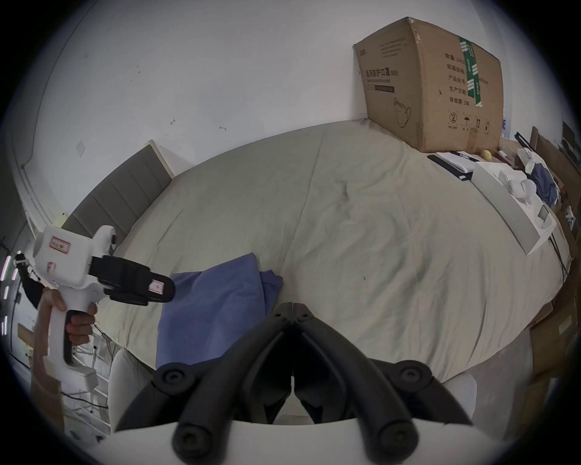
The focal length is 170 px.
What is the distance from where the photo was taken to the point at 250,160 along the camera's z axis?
2.372ft

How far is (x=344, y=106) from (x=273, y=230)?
0.968 m

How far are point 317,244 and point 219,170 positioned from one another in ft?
2.285

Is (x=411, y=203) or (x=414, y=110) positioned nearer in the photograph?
(x=411, y=203)

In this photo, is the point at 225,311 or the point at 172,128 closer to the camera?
the point at 225,311

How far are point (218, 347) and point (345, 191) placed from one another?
0.400 meters

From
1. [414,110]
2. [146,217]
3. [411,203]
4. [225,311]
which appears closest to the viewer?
[225,311]

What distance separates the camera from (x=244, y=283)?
0.887ft

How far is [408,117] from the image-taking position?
17.61 inches

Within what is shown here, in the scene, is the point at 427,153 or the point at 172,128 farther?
the point at 172,128

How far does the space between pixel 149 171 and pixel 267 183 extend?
1.045 m

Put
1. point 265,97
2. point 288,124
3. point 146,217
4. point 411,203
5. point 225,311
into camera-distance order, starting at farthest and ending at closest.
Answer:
point 288,124 > point 265,97 > point 146,217 > point 411,203 > point 225,311

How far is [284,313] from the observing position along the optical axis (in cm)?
9.3

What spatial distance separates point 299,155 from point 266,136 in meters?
0.540

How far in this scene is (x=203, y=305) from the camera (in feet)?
0.848

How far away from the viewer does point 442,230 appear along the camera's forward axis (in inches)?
9.55

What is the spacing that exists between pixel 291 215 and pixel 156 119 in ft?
4.336

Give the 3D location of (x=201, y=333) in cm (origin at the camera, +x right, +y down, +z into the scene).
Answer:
(-14.5, 16.3, 22.5)

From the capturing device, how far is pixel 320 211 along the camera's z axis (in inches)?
14.32

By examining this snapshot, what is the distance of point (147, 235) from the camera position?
56.2 cm

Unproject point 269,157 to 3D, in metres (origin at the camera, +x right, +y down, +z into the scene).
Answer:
(-0.089, -0.317, 0.681)

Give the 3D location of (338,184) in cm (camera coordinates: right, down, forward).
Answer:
(12.2, -12.3, 41.4)

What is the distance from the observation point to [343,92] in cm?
76.9
